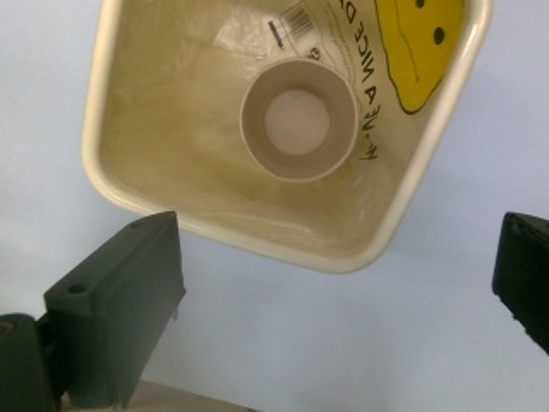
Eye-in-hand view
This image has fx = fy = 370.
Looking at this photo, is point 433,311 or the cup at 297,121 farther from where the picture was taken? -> point 433,311
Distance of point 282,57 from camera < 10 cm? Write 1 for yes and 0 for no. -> 0
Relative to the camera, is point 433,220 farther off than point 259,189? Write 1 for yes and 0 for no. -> 1
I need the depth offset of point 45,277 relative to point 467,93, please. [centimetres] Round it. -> 7
